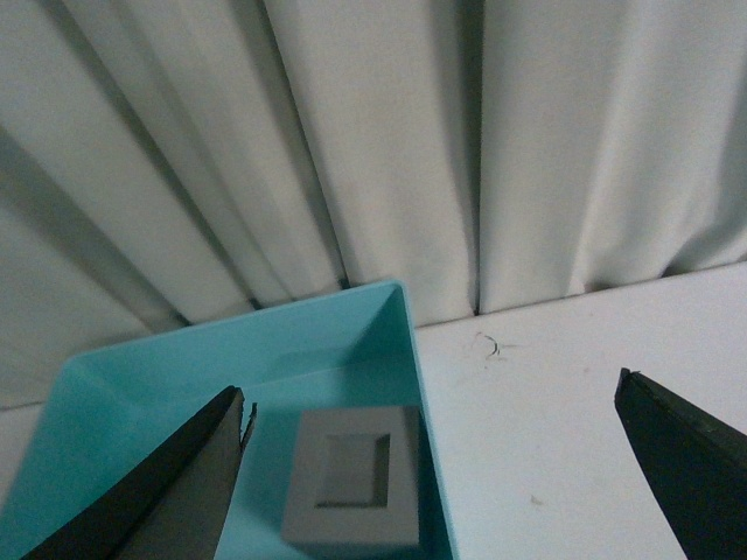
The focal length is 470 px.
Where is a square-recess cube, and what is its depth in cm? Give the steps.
Position in the image: (353, 476)
Endpoints: (289, 482), (416, 480)
Apparent size = √((416 − 289)² + (482 − 480)²) = 127 px
True size ≈ 8.5 cm
Depth = focal length × true size / apparent size = 470 × 8.5 / 127 = 31.5 cm
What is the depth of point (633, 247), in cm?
41.1
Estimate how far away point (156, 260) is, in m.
0.34
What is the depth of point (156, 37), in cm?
21.7
